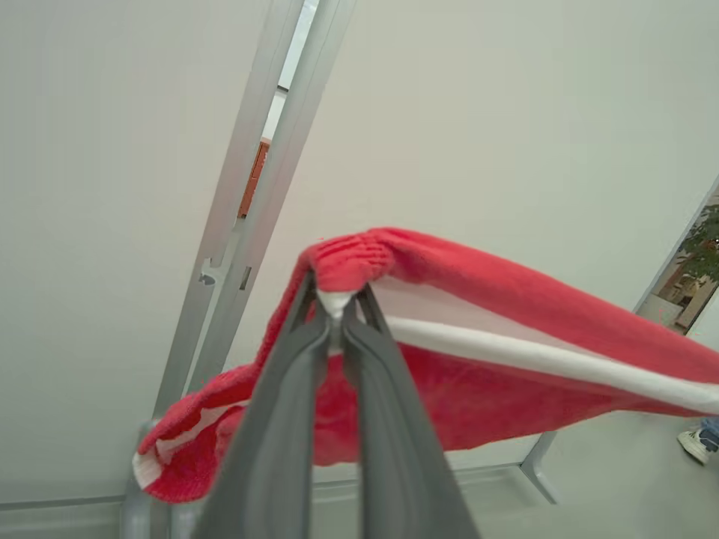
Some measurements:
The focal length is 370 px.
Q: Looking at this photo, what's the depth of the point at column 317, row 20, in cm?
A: 37.4
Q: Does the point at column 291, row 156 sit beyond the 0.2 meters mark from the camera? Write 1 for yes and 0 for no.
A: 1
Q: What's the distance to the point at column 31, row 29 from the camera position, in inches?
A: 10.8
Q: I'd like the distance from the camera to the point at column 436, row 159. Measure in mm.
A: 513
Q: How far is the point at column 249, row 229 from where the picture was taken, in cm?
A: 44.6
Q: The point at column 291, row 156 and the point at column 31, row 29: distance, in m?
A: 0.270
